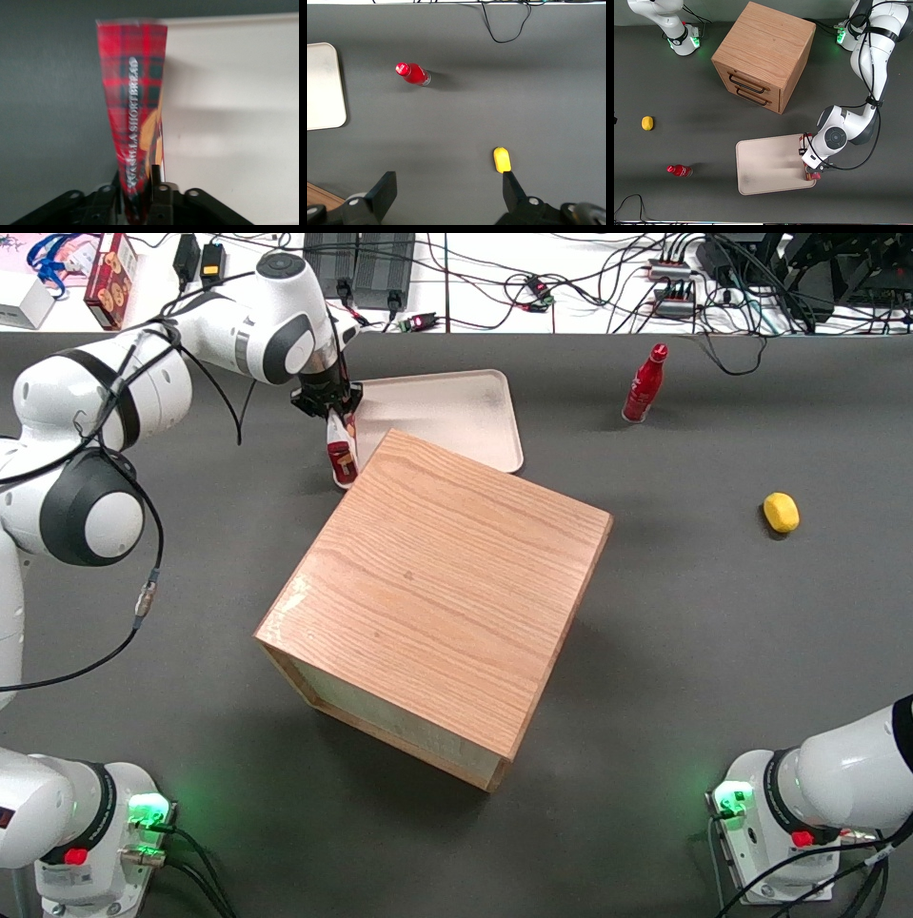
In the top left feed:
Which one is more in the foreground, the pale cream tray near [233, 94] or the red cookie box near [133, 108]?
red cookie box

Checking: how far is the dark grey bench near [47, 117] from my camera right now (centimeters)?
21.4

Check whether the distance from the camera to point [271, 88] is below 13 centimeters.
No

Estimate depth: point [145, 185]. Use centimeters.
11.3

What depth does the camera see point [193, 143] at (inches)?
9.0

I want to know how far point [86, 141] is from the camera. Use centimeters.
22.1

